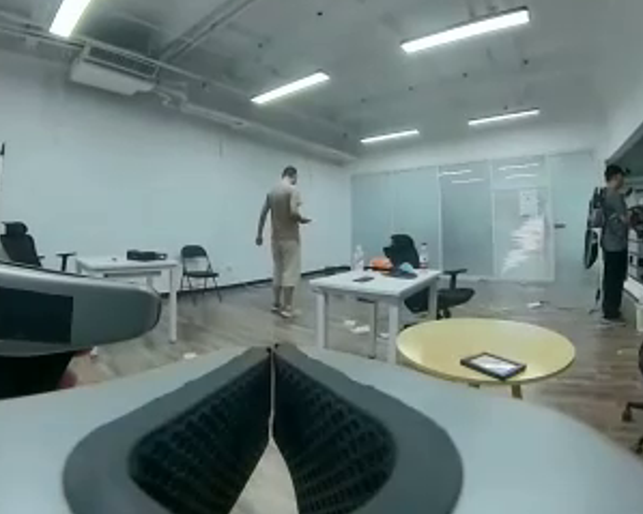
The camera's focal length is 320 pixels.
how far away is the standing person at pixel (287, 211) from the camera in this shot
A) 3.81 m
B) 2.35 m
A
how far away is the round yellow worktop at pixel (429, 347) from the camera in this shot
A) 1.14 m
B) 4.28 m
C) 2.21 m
A
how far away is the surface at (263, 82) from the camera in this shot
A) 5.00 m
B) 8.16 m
A
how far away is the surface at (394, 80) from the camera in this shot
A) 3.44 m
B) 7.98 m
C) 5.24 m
C
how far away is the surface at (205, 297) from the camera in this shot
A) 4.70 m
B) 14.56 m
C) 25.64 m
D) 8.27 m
A
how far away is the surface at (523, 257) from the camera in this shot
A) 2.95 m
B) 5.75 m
B
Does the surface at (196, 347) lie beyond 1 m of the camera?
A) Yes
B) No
A
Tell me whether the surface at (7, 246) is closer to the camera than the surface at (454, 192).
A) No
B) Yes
B
